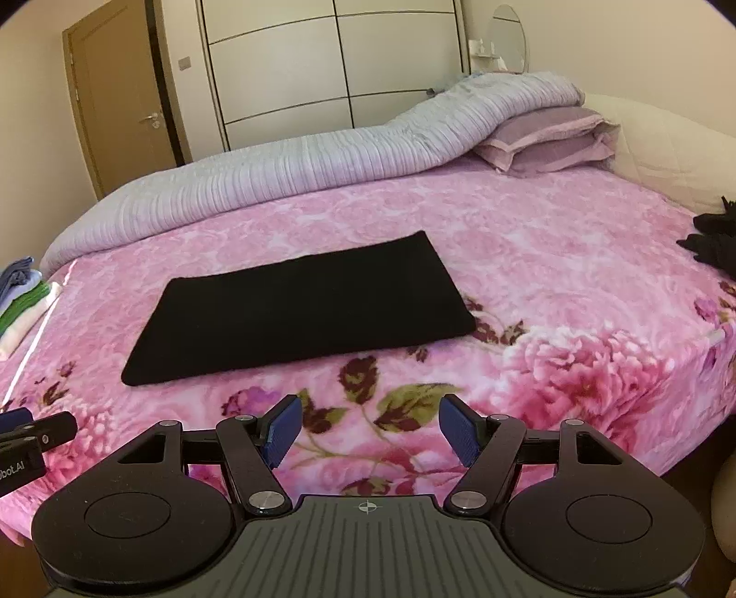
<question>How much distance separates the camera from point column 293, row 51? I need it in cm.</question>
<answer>Around 168.2 cm.</answer>
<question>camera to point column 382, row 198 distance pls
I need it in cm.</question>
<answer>Around 80.0 cm.</answer>
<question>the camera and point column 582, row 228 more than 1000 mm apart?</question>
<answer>No.</answer>
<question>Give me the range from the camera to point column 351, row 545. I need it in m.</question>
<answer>Around 0.046 m.</answer>
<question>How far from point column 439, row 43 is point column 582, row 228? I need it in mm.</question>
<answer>Around 2128 mm.</answer>
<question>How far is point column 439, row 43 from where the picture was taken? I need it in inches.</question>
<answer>Around 69.9 in.</answer>
